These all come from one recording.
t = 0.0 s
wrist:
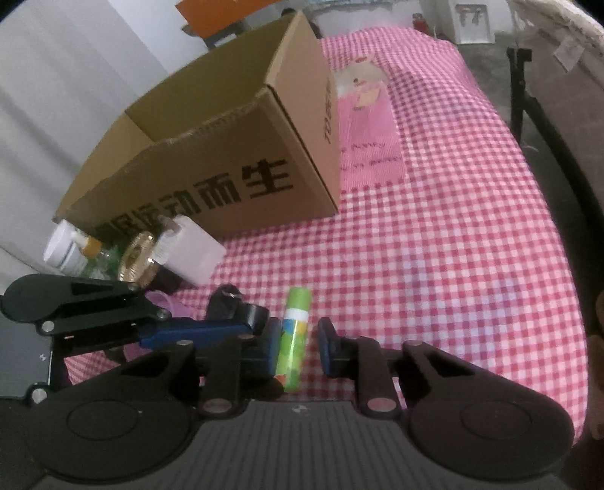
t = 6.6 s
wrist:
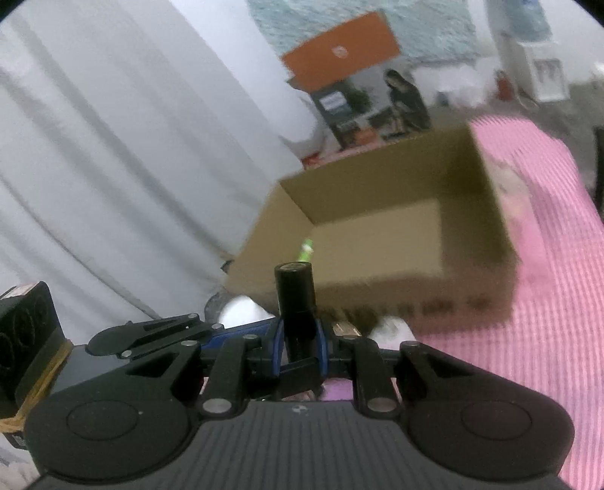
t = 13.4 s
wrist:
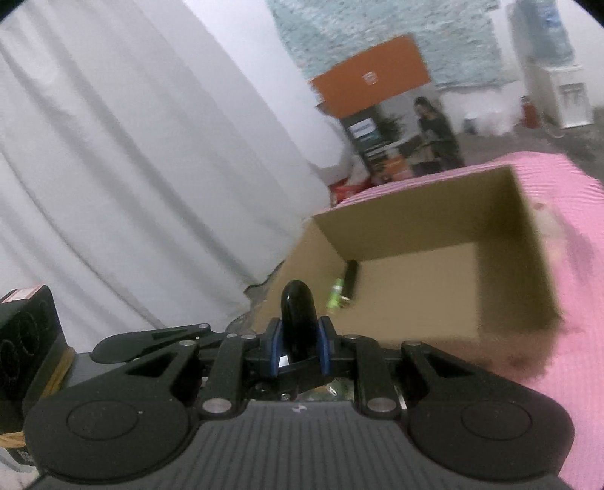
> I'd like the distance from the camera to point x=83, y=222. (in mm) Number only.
827
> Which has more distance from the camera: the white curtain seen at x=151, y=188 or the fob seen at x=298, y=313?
white curtain
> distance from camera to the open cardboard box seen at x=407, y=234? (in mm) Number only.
373
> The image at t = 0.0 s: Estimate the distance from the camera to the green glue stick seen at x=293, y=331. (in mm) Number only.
152
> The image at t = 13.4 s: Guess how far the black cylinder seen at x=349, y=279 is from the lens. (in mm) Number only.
417
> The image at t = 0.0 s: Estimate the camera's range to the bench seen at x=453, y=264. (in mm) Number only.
152
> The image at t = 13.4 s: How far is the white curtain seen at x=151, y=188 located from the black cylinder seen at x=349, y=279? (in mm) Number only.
1009
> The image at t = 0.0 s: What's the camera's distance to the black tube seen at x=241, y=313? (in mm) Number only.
172
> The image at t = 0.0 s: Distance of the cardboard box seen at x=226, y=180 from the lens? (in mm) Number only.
174
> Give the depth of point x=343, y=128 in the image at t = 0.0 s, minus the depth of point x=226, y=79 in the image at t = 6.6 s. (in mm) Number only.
-929
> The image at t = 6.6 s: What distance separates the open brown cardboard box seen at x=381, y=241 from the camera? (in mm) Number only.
394
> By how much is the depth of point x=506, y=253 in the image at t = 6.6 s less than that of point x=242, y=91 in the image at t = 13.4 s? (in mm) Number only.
1032
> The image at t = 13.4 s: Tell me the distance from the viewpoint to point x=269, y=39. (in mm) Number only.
1312
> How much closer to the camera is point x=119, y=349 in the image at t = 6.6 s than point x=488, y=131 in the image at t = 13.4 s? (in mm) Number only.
1078
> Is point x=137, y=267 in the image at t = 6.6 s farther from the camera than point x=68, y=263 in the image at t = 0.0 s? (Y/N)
Y
